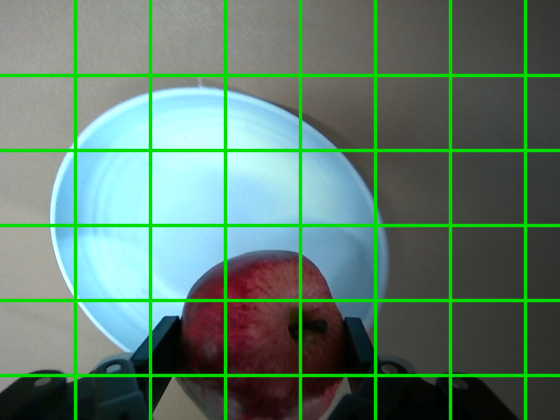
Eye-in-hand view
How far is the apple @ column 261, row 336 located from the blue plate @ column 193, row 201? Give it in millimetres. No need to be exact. 113 mm
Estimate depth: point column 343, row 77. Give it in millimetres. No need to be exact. 174 mm
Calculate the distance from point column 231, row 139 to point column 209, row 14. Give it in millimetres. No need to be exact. 63 mm
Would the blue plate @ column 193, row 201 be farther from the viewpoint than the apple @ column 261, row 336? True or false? true
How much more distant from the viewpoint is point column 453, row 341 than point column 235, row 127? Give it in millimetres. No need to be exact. 52 mm
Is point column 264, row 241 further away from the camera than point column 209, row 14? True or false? true
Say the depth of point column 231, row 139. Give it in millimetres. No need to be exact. 184 mm
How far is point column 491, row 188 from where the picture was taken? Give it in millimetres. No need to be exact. 188 mm
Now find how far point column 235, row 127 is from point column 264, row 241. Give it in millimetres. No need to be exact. 73 mm
